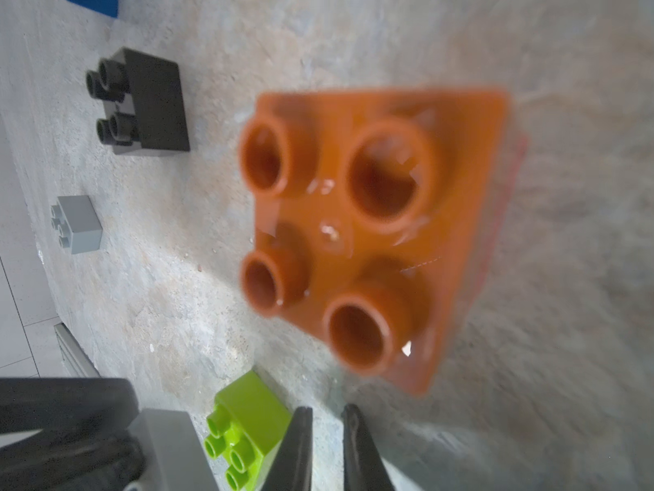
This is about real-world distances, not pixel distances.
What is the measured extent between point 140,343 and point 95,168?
13.3 cm

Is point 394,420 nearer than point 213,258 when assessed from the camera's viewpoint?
Yes

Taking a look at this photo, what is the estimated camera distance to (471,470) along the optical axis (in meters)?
0.072

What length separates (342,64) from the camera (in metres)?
0.074

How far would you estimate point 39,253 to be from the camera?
47.2cm

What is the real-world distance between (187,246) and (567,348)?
0.503 feet

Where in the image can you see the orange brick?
[361,230]

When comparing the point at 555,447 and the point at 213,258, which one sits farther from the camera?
the point at 213,258

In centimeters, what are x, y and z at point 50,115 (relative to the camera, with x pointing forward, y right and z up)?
(25.2, -25.0, 10.9)

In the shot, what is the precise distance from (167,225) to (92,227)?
12.4 centimetres

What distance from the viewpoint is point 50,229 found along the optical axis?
374 millimetres

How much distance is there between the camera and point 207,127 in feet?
0.377

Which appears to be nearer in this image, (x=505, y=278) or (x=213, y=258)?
(x=505, y=278)

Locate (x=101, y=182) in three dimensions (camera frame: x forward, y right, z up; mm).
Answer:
(206, -168, 43)

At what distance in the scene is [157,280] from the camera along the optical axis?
179 mm

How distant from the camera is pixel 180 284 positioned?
159 millimetres

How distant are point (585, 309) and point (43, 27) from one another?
0.348 metres

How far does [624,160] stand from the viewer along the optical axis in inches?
1.84
